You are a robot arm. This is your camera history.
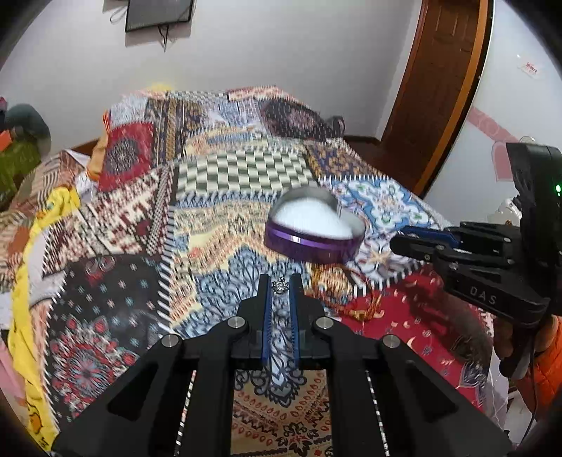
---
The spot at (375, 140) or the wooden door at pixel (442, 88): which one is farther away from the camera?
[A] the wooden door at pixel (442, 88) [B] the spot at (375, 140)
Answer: [B]
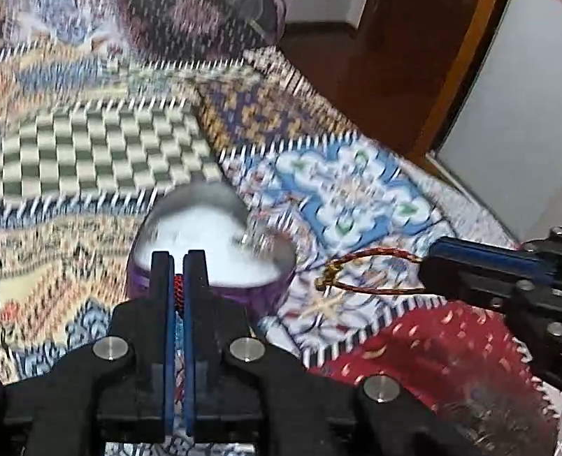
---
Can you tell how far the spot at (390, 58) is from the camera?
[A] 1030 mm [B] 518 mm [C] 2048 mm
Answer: [C]
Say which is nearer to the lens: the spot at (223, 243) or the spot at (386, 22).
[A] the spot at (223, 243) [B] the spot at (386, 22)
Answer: [A]
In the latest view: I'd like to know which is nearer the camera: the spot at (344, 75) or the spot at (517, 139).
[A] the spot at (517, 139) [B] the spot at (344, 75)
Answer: [A]
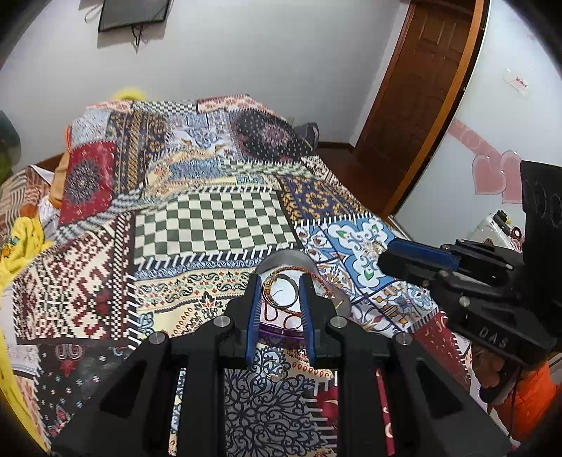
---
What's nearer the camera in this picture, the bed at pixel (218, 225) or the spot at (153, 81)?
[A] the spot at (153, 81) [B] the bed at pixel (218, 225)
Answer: [B]
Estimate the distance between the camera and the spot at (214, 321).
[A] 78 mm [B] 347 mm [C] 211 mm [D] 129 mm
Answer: [A]
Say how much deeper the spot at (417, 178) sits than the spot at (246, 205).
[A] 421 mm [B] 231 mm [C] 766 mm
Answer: [C]
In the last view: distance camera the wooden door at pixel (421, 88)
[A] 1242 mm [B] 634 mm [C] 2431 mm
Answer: [A]
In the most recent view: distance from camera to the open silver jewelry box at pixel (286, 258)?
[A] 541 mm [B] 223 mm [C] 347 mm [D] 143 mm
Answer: [B]
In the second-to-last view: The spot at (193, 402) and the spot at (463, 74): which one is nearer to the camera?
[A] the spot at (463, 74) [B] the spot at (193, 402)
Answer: [B]
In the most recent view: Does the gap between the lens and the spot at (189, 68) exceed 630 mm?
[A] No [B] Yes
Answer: [B]
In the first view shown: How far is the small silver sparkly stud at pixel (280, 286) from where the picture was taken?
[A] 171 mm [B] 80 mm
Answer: [A]
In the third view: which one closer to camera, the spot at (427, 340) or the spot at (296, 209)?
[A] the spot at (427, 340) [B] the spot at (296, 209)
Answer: [A]
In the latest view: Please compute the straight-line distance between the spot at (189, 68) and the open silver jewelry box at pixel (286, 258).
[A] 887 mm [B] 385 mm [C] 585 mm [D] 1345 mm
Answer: [D]
